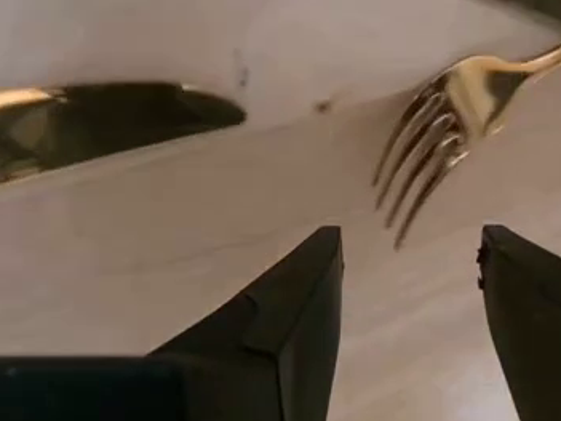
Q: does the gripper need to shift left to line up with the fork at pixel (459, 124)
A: No
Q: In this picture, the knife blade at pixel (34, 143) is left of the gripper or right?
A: Left
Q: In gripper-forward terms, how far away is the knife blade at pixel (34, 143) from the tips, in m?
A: Roughly 0.01 metres
